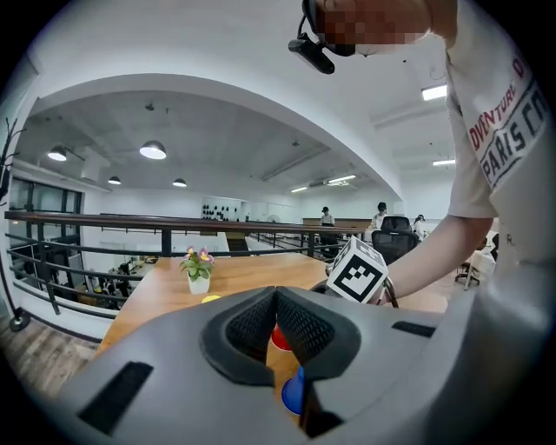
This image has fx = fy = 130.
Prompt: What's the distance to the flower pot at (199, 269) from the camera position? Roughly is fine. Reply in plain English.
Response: Looking through the camera, the flower pot at (199, 269) is about 0.3 m away.

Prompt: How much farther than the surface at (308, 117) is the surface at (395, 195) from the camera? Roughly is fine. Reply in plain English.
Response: The surface at (395, 195) is farther from the camera than the surface at (308, 117) by 2.0 m.

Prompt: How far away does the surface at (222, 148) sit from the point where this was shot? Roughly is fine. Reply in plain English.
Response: The picture puts the surface at (222, 148) at a depth of 3.6 m.

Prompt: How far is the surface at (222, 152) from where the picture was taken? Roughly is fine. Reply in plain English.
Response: In camera coordinates, the surface at (222, 152) has a depth of 3.9 m.

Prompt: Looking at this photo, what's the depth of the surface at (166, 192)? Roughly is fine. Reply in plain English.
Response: The camera is separated from the surface at (166, 192) by 4.2 m.

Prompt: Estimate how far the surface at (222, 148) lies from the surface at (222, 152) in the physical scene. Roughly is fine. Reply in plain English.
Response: Taking depth into account, the surface at (222, 152) and the surface at (222, 148) are 0.3 m apart.

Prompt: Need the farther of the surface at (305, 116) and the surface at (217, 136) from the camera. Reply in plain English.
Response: Between the surface at (305, 116) and the surface at (217, 136), the greater distance from the camera belongs to the surface at (217, 136).

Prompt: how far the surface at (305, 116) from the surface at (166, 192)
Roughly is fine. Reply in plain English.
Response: Measured point to point, the surface at (305, 116) and the surface at (166, 192) are 5.6 m apart.

